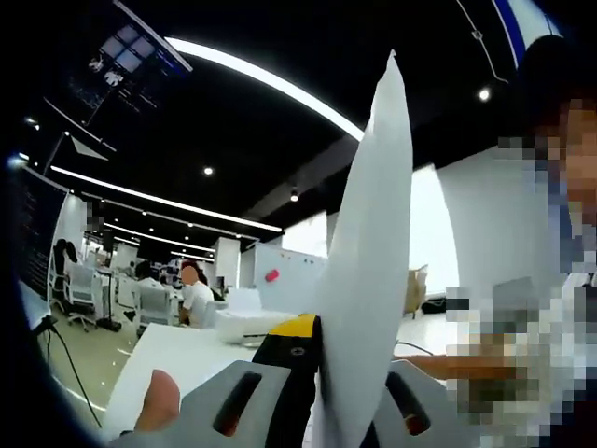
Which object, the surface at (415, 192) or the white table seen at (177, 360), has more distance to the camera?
the surface at (415, 192)
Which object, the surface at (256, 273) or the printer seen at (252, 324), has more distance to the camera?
the surface at (256, 273)
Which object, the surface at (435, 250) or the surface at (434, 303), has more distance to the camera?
the surface at (435, 250)
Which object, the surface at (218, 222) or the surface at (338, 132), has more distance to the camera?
the surface at (218, 222)
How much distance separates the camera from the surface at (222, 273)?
about 522 centimeters
